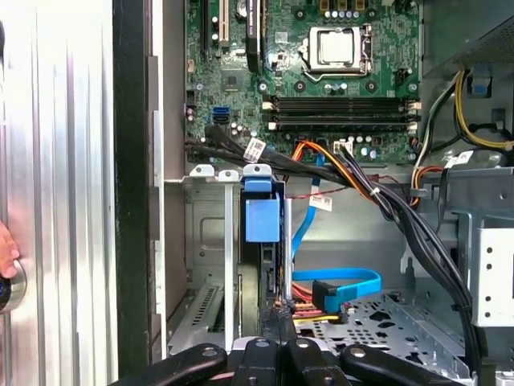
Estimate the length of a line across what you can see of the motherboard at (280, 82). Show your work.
True size: about 24.3 cm
Edges: (186, 82), (418, 82)
Size in pixels = 418 - 186 = 232 px
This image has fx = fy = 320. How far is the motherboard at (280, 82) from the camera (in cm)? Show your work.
Depth = focal length * true size / size in pixels = 320 * 24.3 / 232 = 33.5 cm
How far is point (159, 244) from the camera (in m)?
0.188
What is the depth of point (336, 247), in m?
0.356
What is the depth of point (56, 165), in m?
0.357
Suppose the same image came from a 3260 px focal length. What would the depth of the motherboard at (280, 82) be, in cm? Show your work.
Depth = focal length * true size / size in pixels = 3260 * 24.3 / 232 = 341.5 cm
